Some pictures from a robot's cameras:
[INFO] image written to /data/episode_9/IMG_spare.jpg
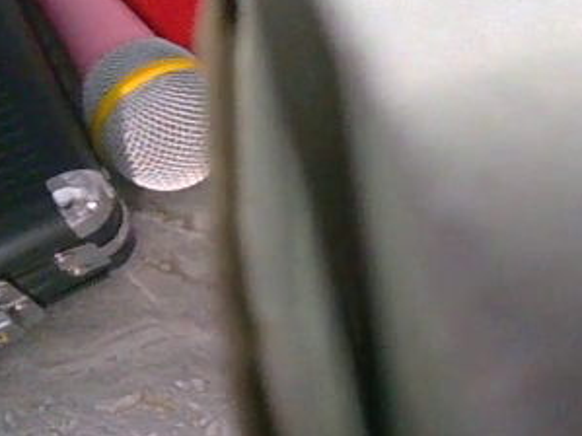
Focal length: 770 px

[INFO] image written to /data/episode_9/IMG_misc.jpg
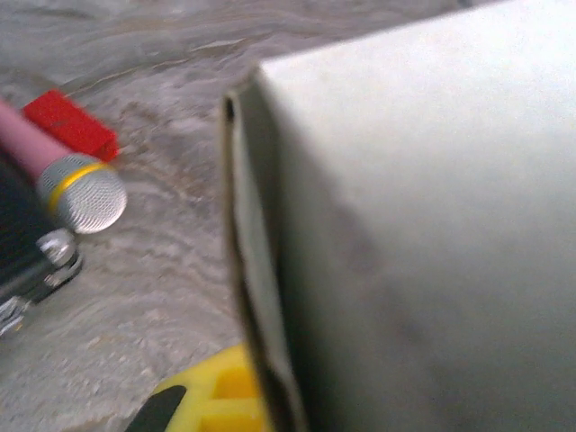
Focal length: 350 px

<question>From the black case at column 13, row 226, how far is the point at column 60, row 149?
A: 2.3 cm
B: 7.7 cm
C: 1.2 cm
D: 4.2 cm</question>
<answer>B</answer>
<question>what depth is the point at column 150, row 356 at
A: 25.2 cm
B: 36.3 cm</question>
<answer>A</answer>
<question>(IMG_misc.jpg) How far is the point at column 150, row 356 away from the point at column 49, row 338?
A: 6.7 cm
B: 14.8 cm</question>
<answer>A</answer>
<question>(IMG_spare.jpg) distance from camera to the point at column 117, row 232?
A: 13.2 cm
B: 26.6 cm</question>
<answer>B</answer>
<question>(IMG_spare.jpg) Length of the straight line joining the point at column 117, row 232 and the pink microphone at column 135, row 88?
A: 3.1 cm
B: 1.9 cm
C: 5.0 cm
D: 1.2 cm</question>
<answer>C</answer>
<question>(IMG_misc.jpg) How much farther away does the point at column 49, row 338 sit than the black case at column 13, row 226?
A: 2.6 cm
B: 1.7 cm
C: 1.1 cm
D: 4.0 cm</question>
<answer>D</answer>
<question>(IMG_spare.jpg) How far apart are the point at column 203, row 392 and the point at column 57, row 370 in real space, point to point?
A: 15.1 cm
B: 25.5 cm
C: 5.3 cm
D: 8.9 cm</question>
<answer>C</answer>
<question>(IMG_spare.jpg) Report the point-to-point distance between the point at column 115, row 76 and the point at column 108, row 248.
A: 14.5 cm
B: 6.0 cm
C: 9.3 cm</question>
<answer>B</answer>
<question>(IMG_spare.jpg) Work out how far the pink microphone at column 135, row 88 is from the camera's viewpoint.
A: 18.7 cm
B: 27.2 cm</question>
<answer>B</answer>
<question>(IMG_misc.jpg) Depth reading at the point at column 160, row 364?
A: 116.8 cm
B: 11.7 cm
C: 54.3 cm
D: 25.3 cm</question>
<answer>D</answer>
